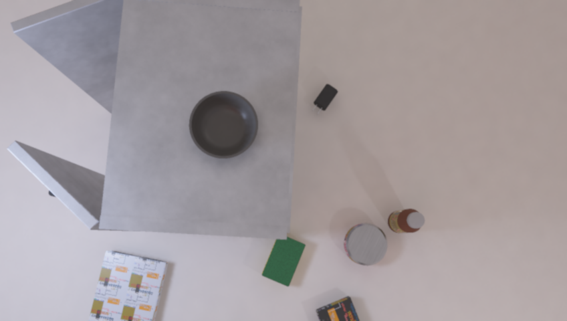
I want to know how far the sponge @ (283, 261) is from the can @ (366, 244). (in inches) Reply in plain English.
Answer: The sponge @ (283, 261) and the can @ (366, 244) are 6.7 inches apart.
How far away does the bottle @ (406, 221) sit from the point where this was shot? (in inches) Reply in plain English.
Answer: The bottle @ (406, 221) sits 39.5 inches from the camera.
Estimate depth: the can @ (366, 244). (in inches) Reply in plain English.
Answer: The estimated depth of the can @ (366, 244) from the camera is 42.1 inches.
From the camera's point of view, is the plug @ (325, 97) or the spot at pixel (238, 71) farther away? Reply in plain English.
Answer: Of the spot at pixel (238, 71) and the plug @ (325, 97), the one with the larger depth is the plug @ (325, 97).
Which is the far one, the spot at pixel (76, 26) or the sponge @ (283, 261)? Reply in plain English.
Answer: Between the spot at pixel (76, 26) and the sponge @ (283, 261), the one lying at greater depth is the sponge @ (283, 261).
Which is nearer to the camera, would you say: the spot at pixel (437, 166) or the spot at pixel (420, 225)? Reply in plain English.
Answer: Weighing the spot at pixel (437, 166) against the spot at pixel (420, 225) for camera distance, the nearer is the spot at pixel (420, 225).
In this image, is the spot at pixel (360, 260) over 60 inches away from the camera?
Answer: no
